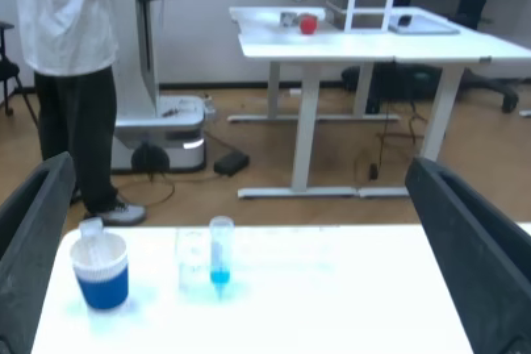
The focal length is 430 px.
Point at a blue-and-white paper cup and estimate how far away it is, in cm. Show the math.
Position in the image: (101, 278)
Edges: (76, 277), (128, 266)
Size in the image = √((128 − 76)² + (277 − 266)²) = 53 px
Physical size ≈ 6.4 cm
Depth = focal length × physical size / size in the image = 430 × 6.4 / 53 = 51.9 cm
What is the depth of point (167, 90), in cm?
356.3
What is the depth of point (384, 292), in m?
0.598
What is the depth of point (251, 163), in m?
2.402
